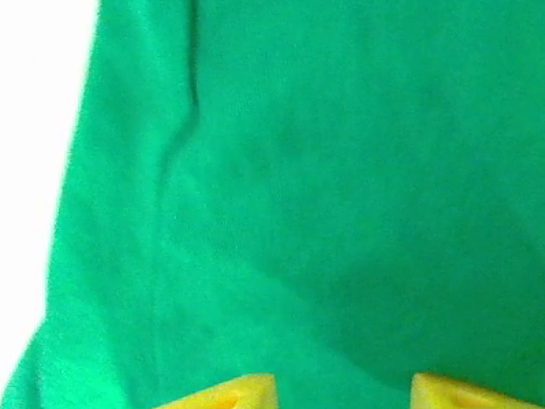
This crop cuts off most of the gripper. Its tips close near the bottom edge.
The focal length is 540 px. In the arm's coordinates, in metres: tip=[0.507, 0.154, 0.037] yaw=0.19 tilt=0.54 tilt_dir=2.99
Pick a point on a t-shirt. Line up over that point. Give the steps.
T-shirt: pixel (381, 142)
Going straight down, the gripper lands at: (371, 367)
Gap right in the picture ~ 0.002 m
Gap up in the picture ~ 0.043 m
Picture right, in the arm's axes = (cos(yaw), sin(yaw)) = (cos(0.19), sin(0.19)) = (0.982, 0.189)
Picture up, in the arm's axes = (-sin(yaw), cos(yaw)) = (-0.189, 0.982)
Move = gap right * picture right + gap up * picture up = 0.002 * (0.982, 0.189) + 0.043 * (-0.189, 0.982) = (-0.006, 0.043) m
Target = tip + move = (0.507, 0.154) + (-0.006, 0.043) = (0.501, 0.197) m
Length of the move = sqrt((-0.006)**2 + 0.043**2) = 0.043 m
Lined up before moving (within 0.02 m)? 0.043 >= 0.02, so no
